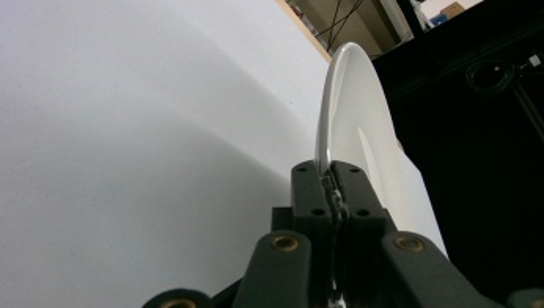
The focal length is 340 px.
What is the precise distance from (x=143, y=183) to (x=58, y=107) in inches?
1.85

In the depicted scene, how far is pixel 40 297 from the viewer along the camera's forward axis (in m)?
0.117

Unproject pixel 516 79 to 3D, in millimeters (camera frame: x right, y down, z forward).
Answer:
(902, -277, 1198)

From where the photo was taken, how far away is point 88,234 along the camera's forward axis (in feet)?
0.450

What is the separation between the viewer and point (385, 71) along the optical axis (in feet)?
4.764

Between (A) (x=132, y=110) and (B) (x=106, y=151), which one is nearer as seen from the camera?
(B) (x=106, y=151)

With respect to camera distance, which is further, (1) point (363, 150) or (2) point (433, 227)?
(2) point (433, 227)

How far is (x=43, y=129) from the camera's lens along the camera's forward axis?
0.140 meters

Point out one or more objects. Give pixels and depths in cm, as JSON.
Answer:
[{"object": "plate", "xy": [357, 135], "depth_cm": 23.4}]

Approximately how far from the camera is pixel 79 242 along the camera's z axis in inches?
5.25

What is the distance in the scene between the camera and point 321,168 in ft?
0.445

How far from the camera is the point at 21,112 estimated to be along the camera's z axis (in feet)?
0.449

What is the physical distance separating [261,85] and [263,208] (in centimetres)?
12.1

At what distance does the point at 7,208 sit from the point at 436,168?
4.620ft

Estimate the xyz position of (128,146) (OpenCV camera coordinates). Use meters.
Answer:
(-0.068, -0.003, 0.169)

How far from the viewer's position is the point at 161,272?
155 mm

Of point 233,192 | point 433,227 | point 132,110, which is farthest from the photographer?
point 433,227

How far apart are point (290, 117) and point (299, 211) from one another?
24.7 centimetres
